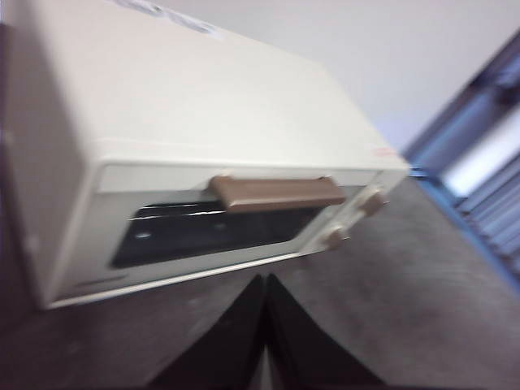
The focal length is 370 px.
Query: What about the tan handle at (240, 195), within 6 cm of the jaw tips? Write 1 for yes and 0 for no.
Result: 0
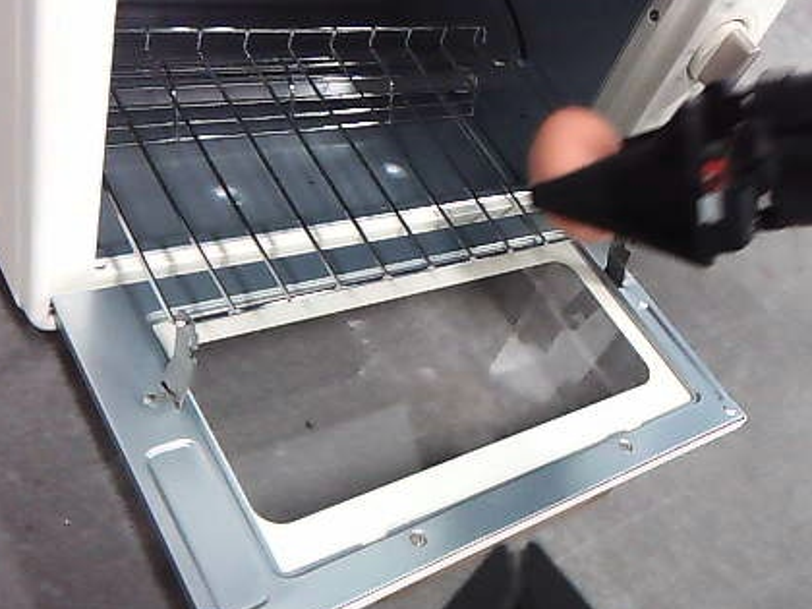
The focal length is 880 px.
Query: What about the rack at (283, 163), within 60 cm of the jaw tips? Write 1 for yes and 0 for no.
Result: 1
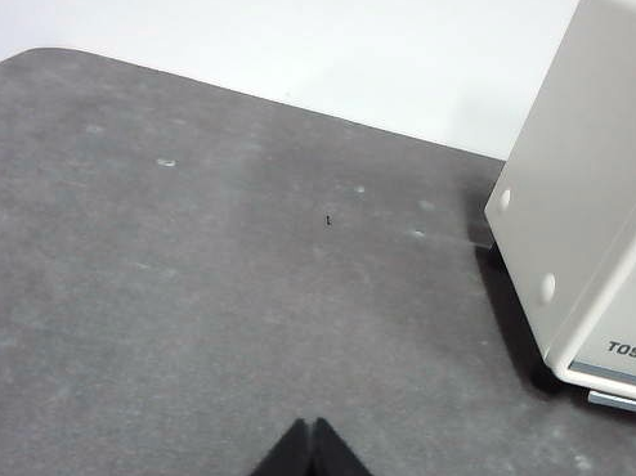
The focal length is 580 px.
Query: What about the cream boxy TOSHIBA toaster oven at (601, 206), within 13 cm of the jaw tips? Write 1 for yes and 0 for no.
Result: 0
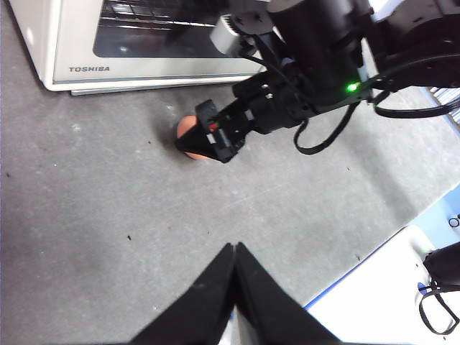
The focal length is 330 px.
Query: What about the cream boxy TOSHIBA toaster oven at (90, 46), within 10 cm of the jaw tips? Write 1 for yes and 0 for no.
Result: 0
